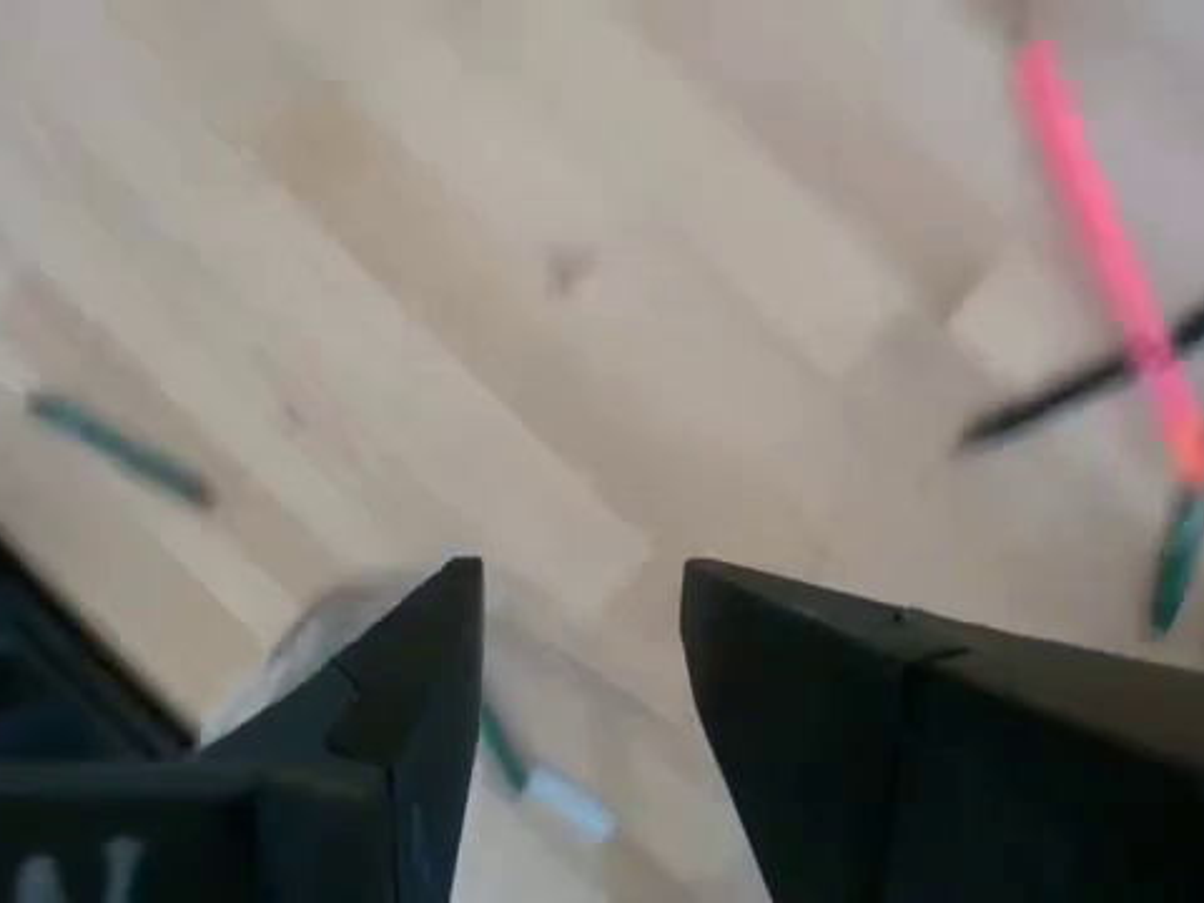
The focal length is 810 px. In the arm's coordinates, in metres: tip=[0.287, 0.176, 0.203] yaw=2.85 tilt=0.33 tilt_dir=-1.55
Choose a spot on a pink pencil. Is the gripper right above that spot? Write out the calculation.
Pink pencil: pixel (1077, 174)
Spot straight below the gripper: (610, 468)
Gap right in the image ≈ 0.181 m
Gap up in the image ≈ 0.115 m
Image right, in the arm's axes = (cos(yaw), sin(yaw)) = (cos(2.85), sin(2.85)) = (-0.958, 0.287)
Image up, in the arm's axes = (-sin(yaw), cos(yaw)) = (-0.287, -0.958)
Move = gap right × image right + gap up × image up = 0.181 × (-0.958, 0.287) + 0.115 × (-0.287, -0.958) = (-0.206, -0.058) m
New position = tip + move = (0.287, 0.176) + (-0.206, -0.058) = (0.081, 0.118) m
Length of the move = √((-0.206)² + (-0.058)²) = 0.214 m
Lined up (within 0.02 m)? 0.214 ≥ 0.02, so no
